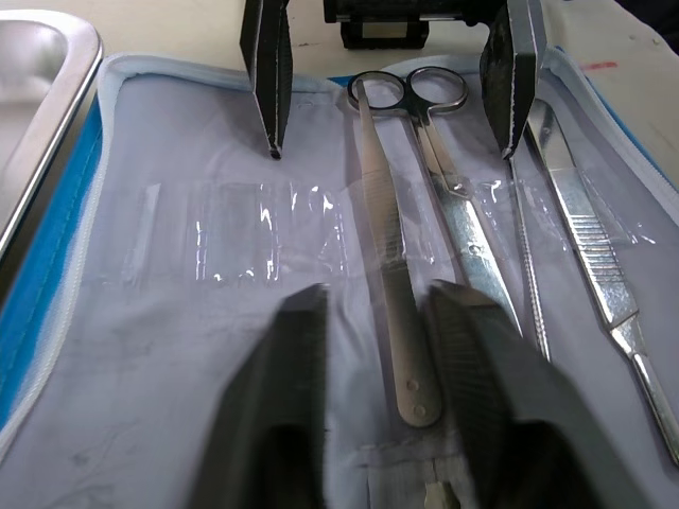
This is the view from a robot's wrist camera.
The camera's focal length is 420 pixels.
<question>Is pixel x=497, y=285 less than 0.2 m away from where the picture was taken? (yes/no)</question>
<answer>Yes.</answer>
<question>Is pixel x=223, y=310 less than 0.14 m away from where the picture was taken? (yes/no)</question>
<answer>Yes.</answer>
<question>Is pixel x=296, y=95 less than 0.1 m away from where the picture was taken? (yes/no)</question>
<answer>No.</answer>
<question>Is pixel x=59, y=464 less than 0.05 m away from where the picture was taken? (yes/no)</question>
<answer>No.</answer>
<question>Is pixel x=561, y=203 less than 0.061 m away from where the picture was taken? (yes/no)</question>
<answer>No.</answer>
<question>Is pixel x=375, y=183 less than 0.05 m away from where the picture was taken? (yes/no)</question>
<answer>No.</answer>
